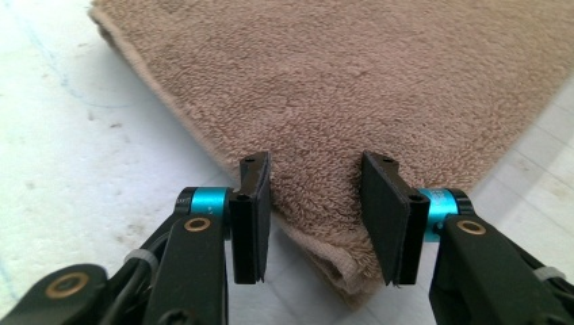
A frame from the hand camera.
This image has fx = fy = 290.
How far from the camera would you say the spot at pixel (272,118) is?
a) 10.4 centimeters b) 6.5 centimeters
a) 10.4 centimeters
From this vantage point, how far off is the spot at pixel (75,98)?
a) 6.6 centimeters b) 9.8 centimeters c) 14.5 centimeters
c) 14.5 centimeters
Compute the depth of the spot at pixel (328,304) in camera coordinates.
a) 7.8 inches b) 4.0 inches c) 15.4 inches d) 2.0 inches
b) 4.0 inches
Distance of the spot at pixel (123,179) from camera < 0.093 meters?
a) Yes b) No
b) No
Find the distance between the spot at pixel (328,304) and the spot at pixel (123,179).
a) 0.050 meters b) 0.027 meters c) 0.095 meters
c) 0.095 meters
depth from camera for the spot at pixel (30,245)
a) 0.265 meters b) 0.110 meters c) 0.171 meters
b) 0.110 meters
